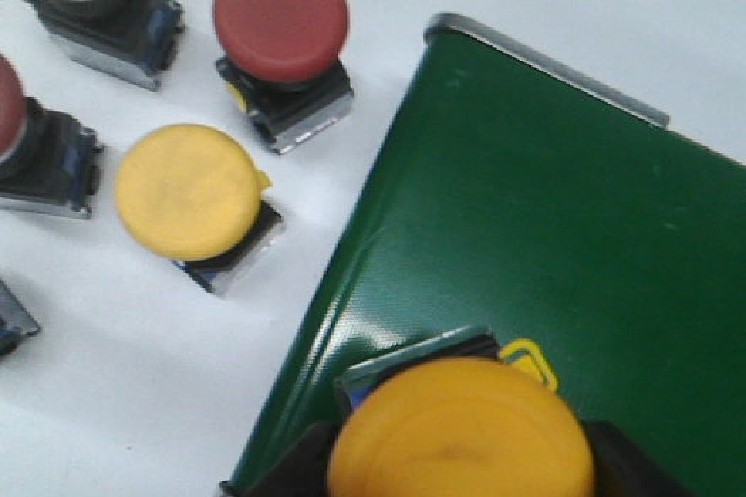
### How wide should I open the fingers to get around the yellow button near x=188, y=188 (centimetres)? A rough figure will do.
Approximately 4 centimetres

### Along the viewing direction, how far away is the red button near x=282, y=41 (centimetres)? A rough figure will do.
Approximately 20 centimetres

